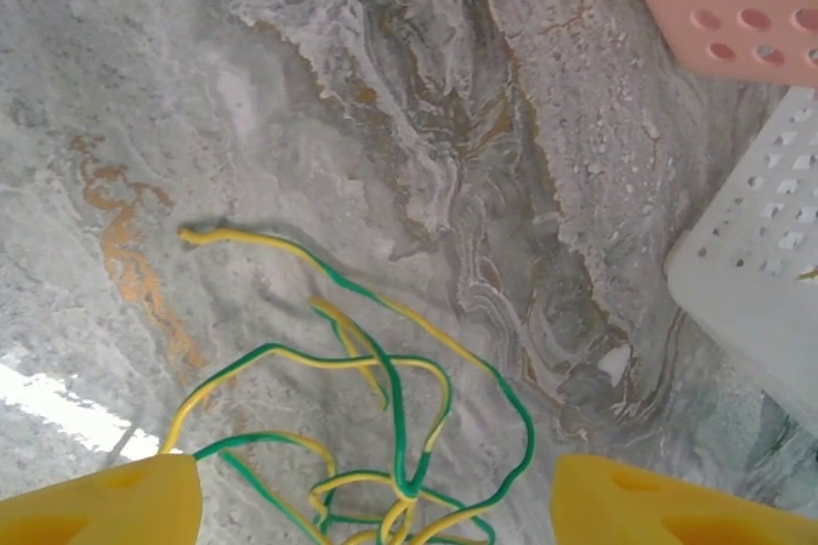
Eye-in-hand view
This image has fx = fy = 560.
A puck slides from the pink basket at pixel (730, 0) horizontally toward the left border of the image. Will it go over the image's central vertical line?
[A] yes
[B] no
A
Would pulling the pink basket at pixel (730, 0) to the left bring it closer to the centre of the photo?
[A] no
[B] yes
B
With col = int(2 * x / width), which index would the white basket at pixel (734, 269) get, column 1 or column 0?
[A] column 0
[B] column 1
B
